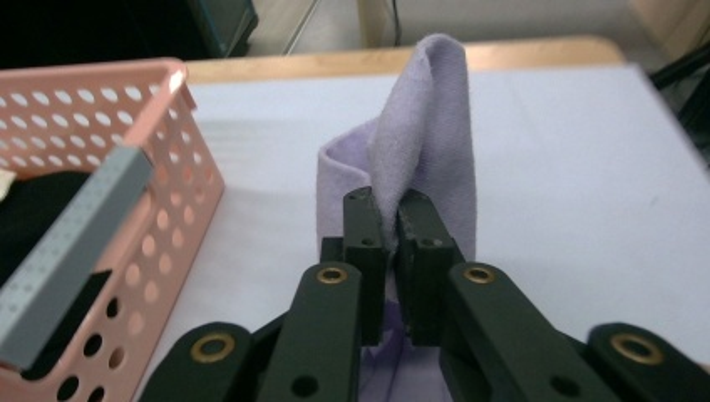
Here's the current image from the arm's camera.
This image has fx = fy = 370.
depth from camera for the spot at pixel (679, 113)
Answer:
roughly 1116 mm
Distance of the spot at pixel (119, 253) relative to the spot at pixel (49, 17)?
Answer:
roughly 1430 mm
What's the z-distance of the spot at pixel (49, 17) from the camera?
Answer:
roughly 1132 mm
Between the spot at pixel (571, 82) and the spot at pixel (633, 273), which is at greater depth?
Answer:
the spot at pixel (571, 82)
For this image, is the spot at pixel (506, 216) less than 480 mm away from the camera?
Answer:
yes
How far from the camera would you say the spot at pixel (119, 253) is?
Answer:
roughly 153 mm
